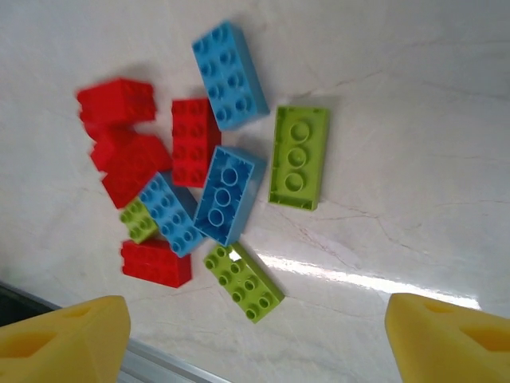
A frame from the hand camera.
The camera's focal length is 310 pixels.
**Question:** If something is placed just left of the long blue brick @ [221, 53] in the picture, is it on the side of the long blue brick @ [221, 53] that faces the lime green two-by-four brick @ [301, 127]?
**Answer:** no

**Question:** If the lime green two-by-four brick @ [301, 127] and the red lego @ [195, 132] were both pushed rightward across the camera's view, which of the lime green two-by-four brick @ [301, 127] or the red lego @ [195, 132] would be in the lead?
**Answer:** the lime green two-by-four brick

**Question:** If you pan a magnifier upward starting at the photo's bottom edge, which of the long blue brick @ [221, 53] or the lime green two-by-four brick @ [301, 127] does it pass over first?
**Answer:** the lime green two-by-four brick

